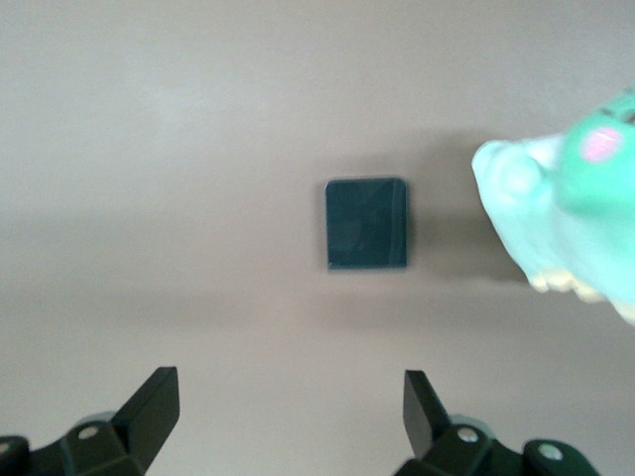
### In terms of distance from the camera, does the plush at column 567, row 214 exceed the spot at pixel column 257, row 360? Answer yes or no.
no

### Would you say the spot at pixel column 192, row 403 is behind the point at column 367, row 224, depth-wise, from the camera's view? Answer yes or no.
yes

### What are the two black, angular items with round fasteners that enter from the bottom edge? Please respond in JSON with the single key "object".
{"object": "gripper jaws"}

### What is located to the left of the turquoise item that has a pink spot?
A small, dark, squarish object is located to the left of it.

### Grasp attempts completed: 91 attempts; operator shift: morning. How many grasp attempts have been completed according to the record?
A total of 91 attempts have been completed.

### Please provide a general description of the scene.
A small, dark teal, squarish object rests on a plain, pale grey surface. A turquoise, soft-looking toy with a pink spot is partly visible at the right edge. Two black gripper jaws extend into view from the bottom.

